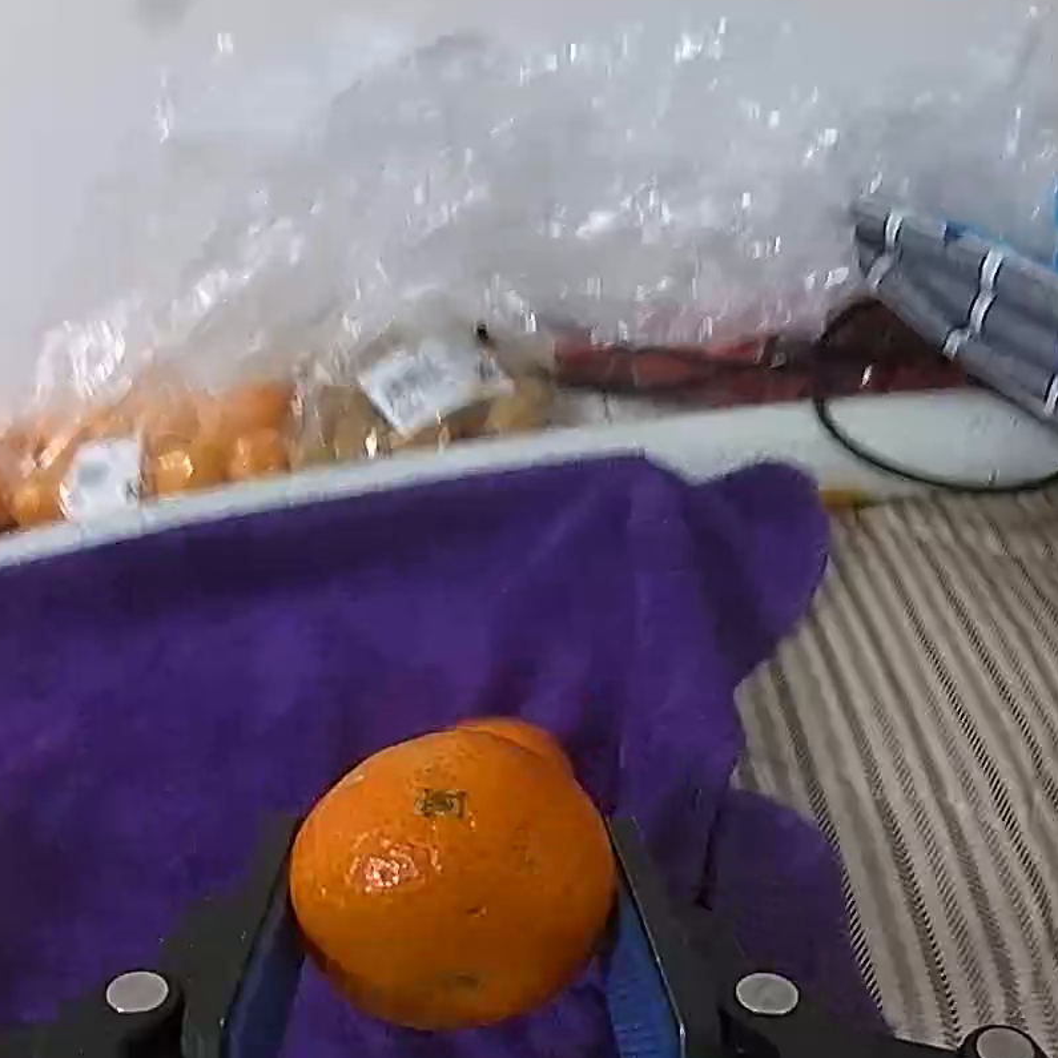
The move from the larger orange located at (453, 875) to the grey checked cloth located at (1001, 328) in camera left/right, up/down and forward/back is 18 cm right, 13 cm up and 12 cm forward.
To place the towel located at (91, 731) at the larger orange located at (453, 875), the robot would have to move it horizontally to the right in the image.
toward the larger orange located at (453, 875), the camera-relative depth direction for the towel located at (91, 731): closer
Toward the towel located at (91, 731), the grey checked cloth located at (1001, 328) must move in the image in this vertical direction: down.
